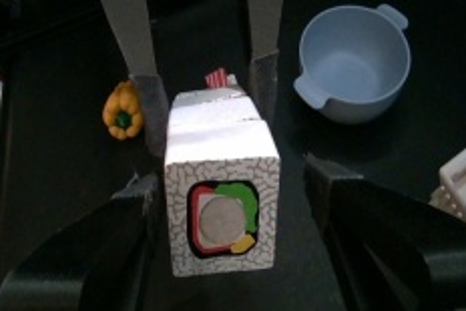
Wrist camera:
From where the picture was taken, the bowl is about 384 millimetres away.
A gripper closing on the bowl needs an opening of about 110 millimetres.
